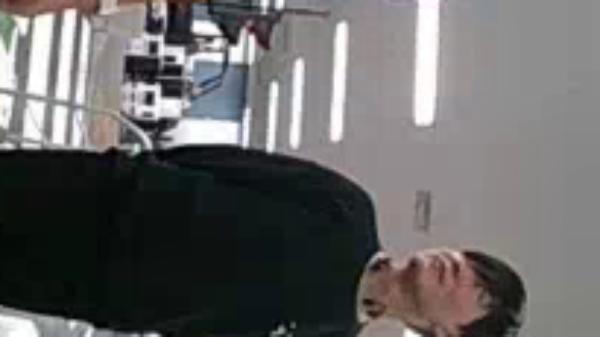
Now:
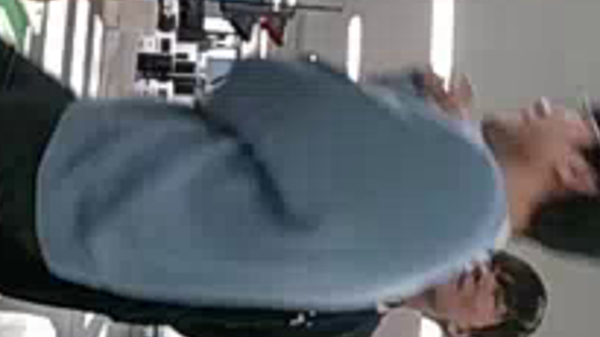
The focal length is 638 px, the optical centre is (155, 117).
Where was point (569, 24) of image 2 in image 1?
[552, 33]
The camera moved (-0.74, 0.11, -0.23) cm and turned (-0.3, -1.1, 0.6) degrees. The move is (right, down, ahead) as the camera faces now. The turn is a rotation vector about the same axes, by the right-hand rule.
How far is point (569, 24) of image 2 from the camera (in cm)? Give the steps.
Match in image 1: (552, 33)
Lens distortion: small
With the camera's turn undone = (552, 33) rotated by (0.3, 1.1, -0.6) degrees = (569, 24)
Parallax in x = 569 - 569 = 0 px, too small to triangulate
Estimated depth ≈ 289.6 cm
